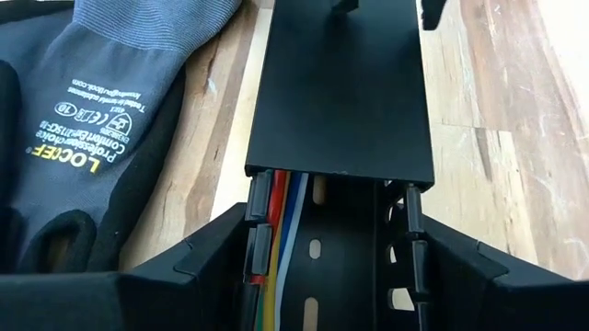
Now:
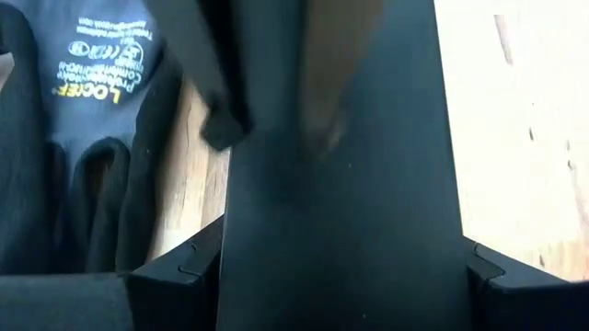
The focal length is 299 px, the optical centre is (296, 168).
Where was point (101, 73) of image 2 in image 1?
[84, 138]
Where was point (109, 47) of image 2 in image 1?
[97, 113]
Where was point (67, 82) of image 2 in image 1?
[45, 142]
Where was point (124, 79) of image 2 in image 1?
[107, 149]
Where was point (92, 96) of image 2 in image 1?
[69, 161]
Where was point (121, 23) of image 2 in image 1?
[116, 90]
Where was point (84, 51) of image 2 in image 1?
[70, 113]
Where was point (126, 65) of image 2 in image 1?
[111, 135]
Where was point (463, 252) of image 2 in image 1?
on the gripper
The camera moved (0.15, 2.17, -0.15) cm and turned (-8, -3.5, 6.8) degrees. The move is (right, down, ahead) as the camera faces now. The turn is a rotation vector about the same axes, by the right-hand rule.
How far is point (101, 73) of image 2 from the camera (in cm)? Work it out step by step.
Match in image 1: (84, 138)
Lens distortion: small
With the camera's turn undone = (84, 138) rotated by (8, 3.5, -6.8) degrees = (102, 121)
Disparity in y = 121 - 73 = 48 px
Pixels from centre = 121 - 168 = -47 px
Depth = (focal length * move down - pixels from centre * move ahead) / disparity = (299 * 2.17 - (-47) * (-0.15)) / 48 = (648.83 - 7.05) / 48 = 641.78 / 48 = 13.4 cm
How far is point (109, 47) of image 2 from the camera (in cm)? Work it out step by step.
Match in image 1: (97, 113)
Lens distortion: small
With the camera's turn undone = (97, 113) rotated by (8, 3.5, -6.8) degrees = (109, 95)
Disparity in y = 95 - 47 = 48 px
Pixels from centre = 95 - 168 = -73 px
Depth = (focal length * move down - pixels from centre * move ahead) / disparity = (299 * 2.17 - (-73) * (-0.15)) / 48 = (648.83 - 10.95) / 48 = 637.88 / 48 = 13.3 cm
